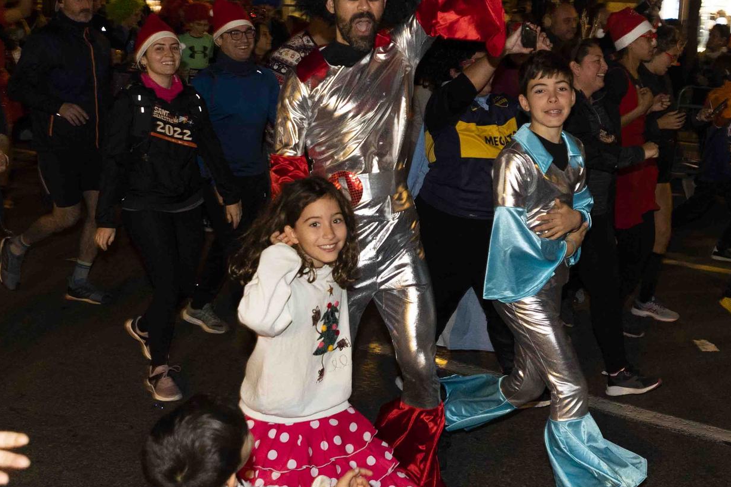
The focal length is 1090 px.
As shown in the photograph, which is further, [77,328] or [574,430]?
[77,328]

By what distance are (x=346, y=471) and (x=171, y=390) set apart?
241 cm

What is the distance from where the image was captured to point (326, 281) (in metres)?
3.70

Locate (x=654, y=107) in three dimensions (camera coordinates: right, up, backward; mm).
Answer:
(1766, 830, -6702)

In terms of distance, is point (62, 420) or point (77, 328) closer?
point (62, 420)

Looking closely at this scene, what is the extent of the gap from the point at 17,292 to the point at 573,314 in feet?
12.9

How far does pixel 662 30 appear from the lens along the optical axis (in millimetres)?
8629

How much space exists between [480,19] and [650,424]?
251 cm

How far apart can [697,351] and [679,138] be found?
32.7 ft

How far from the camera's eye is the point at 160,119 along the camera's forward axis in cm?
590

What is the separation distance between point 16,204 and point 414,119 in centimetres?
737

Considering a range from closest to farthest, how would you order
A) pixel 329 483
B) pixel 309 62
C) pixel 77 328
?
pixel 329 483, pixel 309 62, pixel 77 328

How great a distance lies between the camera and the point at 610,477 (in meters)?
4.30

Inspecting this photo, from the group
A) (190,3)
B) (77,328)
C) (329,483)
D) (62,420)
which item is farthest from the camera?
(190,3)

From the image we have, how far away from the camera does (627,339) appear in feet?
23.2

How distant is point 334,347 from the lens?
12.1 ft

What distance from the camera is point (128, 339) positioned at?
22.4 feet

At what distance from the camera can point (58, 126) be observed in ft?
24.7

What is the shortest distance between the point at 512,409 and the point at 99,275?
176 inches

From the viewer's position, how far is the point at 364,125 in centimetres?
424

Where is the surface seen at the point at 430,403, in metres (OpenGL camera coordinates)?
(0.27, -0.65, -4.42)

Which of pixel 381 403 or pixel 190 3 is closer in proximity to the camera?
pixel 381 403

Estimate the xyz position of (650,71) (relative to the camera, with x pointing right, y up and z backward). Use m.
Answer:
(1.82, 1.10, -7.02)
